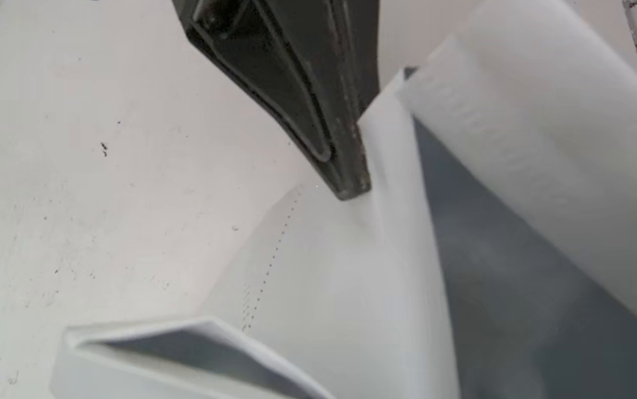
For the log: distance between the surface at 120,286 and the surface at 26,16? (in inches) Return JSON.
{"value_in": 8.2}

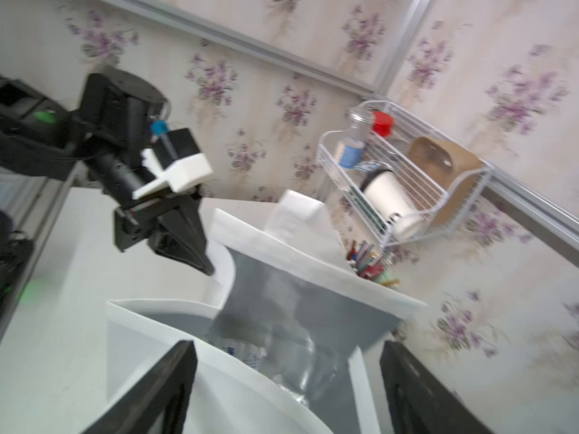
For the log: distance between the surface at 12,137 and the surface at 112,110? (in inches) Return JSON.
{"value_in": 3.3}

